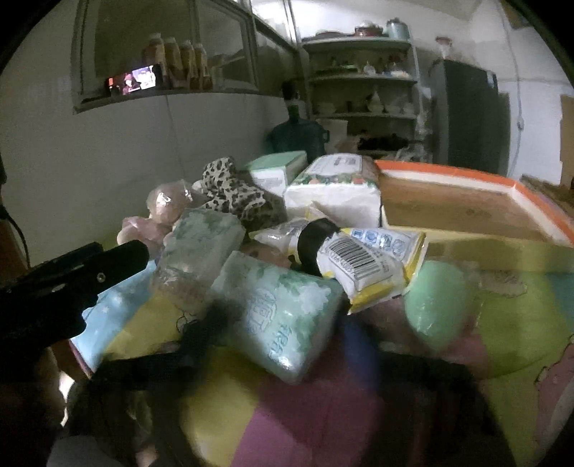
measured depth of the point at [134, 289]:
184mm.
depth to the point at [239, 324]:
106mm.
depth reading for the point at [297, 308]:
97mm.
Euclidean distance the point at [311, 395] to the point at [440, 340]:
70mm.
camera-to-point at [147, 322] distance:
145mm.
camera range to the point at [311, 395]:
90mm.
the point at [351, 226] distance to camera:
188mm.
